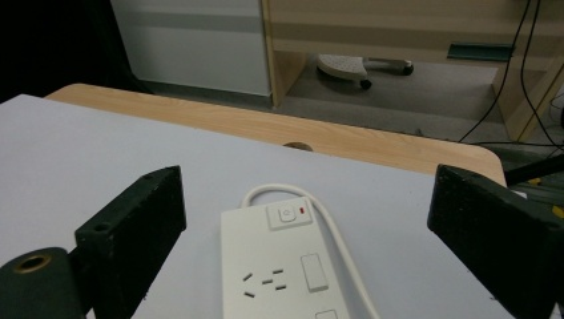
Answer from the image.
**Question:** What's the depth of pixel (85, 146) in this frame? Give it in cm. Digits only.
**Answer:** 40.7

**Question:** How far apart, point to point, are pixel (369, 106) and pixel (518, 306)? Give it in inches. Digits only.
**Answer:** 65.5

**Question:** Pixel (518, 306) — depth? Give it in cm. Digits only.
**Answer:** 6.7

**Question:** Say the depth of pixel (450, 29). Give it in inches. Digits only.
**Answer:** 45.6

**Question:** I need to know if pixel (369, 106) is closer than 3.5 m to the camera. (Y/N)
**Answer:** Y.

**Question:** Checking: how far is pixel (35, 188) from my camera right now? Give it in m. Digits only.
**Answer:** 0.348

